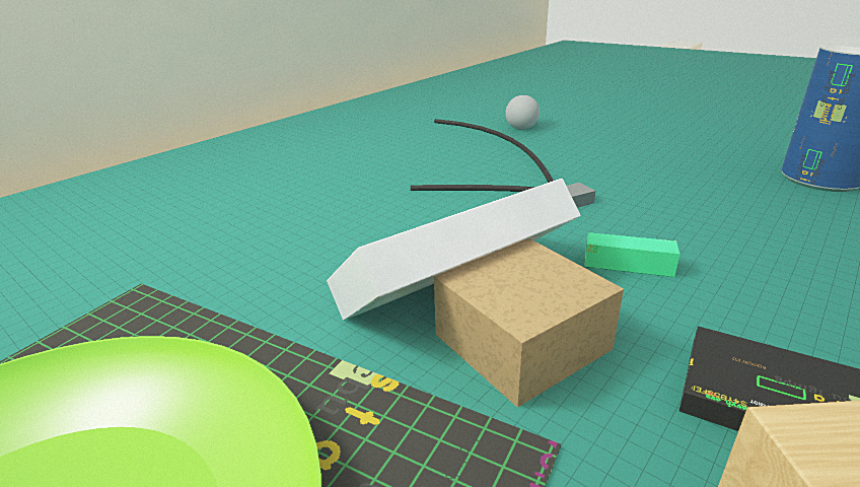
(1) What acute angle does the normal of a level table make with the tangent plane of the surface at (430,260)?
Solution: 42 deg
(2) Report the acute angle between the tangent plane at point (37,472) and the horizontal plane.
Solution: 0 deg
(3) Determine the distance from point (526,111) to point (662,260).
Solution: 33.2 cm
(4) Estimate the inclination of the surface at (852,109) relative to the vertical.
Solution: 0 deg
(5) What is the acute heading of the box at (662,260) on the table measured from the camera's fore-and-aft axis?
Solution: 73 deg
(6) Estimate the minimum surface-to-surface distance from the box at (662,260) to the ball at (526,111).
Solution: 29.7 cm
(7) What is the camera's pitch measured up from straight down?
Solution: 61 deg
